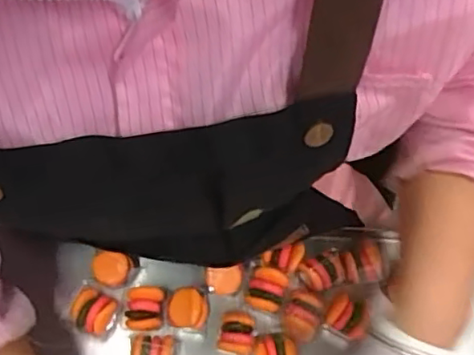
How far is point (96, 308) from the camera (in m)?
0.465
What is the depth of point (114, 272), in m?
0.483
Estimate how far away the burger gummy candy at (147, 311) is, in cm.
49.0
